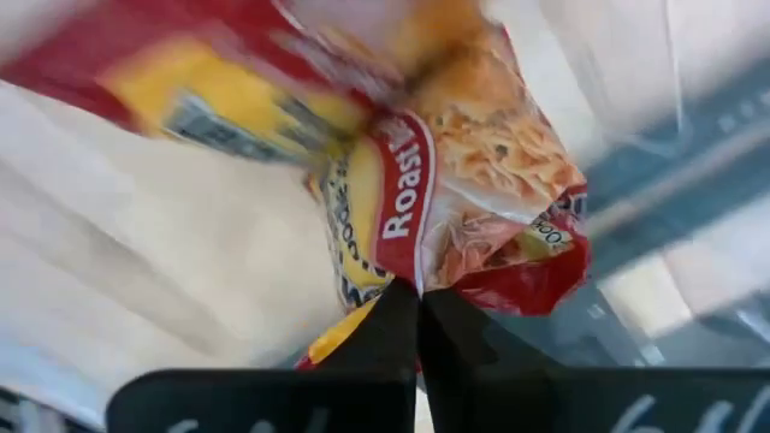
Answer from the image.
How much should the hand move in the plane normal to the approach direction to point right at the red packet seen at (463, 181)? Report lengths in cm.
Right 1.3cm, then up 2.6cm.
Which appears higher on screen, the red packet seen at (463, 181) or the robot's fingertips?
The red packet seen at (463, 181).
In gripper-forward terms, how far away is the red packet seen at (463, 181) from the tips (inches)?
0.6in.
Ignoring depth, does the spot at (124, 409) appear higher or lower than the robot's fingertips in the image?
Lower.
